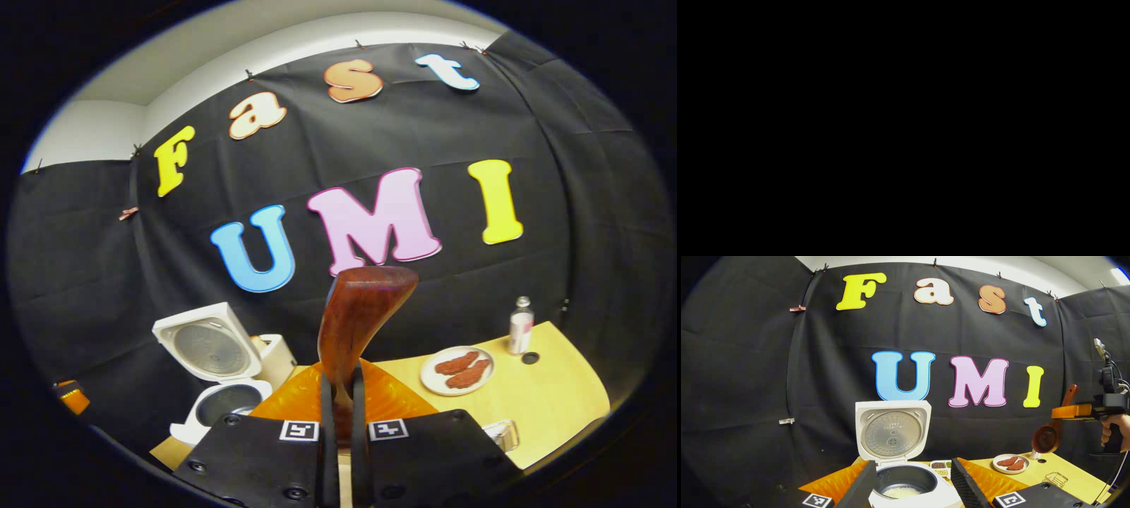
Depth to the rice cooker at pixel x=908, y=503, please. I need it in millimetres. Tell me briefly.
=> About 276 millimetres from the camera.
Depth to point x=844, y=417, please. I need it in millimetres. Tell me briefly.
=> About 858 millimetres from the camera.
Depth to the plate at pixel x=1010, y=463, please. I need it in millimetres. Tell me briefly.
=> About 646 millimetres from the camera.
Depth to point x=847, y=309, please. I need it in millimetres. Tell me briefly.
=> About 860 millimetres from the camera.
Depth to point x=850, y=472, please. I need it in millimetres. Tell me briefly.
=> About 113 millimetres from the camera.
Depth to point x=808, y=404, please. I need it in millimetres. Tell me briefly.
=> About 838 millimetres from the camera.
